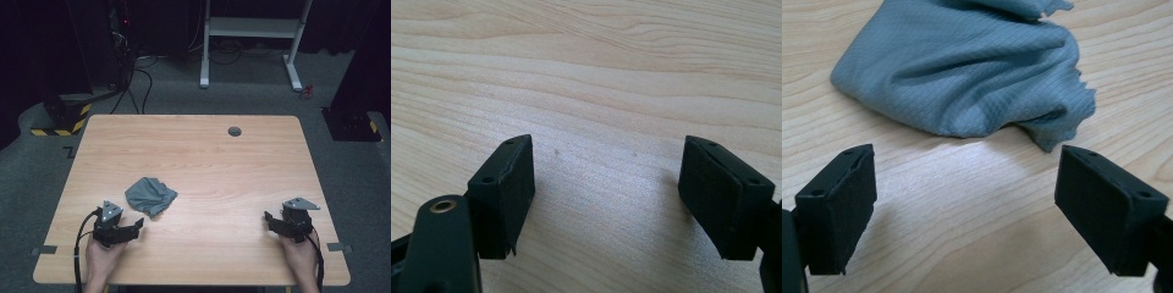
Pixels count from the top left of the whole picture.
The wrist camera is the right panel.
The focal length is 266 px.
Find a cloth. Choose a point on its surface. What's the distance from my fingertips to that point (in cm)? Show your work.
Where the fingertips would meet: at (963, 164), depth ~ 11.4 cm
Cloth: at (969, 67), depth ~ 12.8 cm
Forward = object depth - fingertip depth = 12.8 - 11.4 = 1.4 cm
Right of the fingertips ~ 0.4 cm
Down from the fingertips ~ -4.6 cm
Total distance = sqrt(forward**2 + right**2 + down**2) = sqrt(1.4**2 + 0.4**2 + (-4.6)**2) = 4.8 cm
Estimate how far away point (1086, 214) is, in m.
0.079
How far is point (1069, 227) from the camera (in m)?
0.113
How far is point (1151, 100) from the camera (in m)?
0.157
